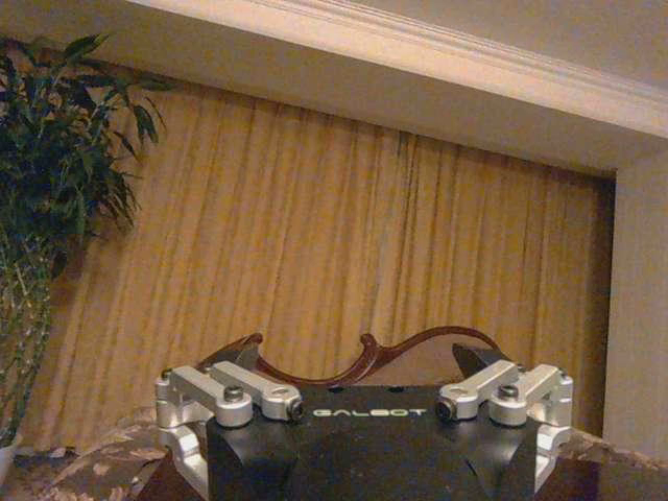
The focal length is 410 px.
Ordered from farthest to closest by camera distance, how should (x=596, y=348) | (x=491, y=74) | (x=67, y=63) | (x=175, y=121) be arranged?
(x=596, y=348), (x=175, y=121), (x=491, y=74), (x=67, y=63)

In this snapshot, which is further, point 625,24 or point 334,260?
point 334,260

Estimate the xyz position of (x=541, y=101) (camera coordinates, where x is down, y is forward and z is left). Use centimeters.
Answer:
(-79.0, 209.5, -106.0)

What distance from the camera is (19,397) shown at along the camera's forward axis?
5.648ft

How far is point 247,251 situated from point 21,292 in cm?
114.8

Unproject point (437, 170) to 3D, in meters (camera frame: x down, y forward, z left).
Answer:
(-0.586, 2.839, -0.711)

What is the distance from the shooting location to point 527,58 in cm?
207.3

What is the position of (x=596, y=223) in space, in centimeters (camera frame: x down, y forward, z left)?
(-23.3, 302.2, -194.0)

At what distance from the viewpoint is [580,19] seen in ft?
5.888

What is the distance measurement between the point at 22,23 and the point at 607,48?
9.766 ft

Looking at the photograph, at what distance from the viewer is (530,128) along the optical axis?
7.798ft

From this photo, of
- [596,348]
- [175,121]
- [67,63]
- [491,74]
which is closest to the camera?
[67,63]

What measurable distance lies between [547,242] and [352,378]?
1.866 meters

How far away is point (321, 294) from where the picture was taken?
101.91 inches

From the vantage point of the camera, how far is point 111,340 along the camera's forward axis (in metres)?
2.332

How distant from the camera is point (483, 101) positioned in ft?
7.112

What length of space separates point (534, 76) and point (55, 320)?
2875 mm

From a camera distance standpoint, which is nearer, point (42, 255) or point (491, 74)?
point (42, 255)

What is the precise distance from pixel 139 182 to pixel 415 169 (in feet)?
5.802

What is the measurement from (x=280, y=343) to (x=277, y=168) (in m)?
1.101

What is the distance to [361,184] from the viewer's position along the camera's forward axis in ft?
8.880

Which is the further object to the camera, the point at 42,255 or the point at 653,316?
the point at 653,316

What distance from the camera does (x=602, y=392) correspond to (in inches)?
112.50
